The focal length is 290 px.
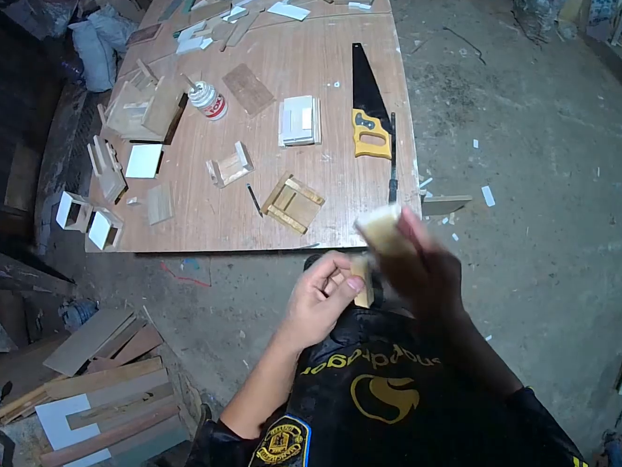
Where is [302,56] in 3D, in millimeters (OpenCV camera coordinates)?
(-40, -563, 803)

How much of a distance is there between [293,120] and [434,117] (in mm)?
1085

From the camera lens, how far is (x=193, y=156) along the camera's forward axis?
0.841 meters

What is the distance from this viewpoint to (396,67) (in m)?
0.733

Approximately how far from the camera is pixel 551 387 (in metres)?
1.227

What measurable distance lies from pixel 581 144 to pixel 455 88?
107.8cm

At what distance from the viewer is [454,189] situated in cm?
139.7

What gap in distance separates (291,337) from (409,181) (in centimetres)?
53.2

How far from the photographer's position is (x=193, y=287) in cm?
163.4

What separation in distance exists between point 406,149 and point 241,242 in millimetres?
507

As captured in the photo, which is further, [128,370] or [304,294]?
[128,370]

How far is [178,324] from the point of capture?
1633 millimetres

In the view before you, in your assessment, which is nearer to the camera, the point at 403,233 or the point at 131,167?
the point at 403,233

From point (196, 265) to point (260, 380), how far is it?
1441 millimetres

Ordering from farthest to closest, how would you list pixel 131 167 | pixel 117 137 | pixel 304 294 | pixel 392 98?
1. pixel 117 137
2. pixel 131 167
3. pixel 392 98
4. pixel 304 294

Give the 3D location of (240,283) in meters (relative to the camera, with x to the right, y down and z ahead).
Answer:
(-0.402, 0.278, 1.586)

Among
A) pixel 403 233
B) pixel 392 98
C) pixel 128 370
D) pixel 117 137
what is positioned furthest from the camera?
pixel 128 370

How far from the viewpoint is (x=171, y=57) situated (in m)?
0.917

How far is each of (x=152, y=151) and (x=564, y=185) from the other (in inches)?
86.51

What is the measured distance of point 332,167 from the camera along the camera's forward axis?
0.747 metres

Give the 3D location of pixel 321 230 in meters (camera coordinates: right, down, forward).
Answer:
(0.026, -0.007, 0.729)

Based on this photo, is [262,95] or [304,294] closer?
[304,294]

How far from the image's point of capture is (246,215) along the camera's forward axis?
0.779m
